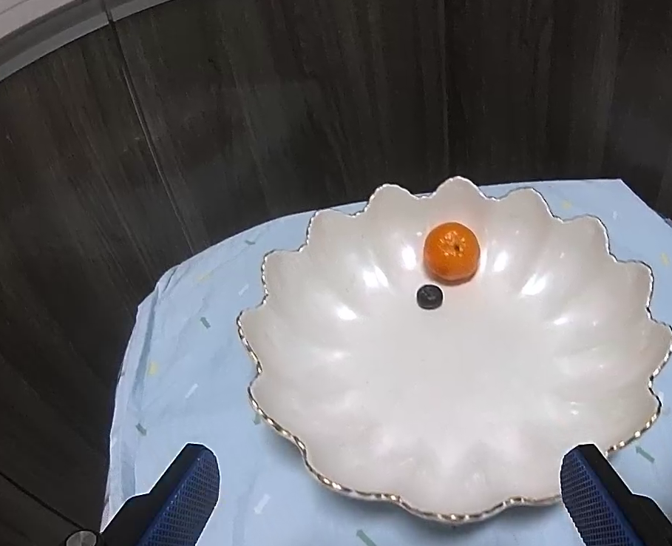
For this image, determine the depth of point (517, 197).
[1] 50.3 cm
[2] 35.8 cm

[2]

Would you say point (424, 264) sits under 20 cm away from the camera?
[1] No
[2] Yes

[1]

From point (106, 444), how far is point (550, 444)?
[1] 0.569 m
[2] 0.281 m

[1]

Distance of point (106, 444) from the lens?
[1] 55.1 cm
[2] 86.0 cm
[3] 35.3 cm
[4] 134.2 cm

[1]

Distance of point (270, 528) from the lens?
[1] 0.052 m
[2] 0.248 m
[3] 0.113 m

[2]

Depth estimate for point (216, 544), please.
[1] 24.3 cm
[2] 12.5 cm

[1]

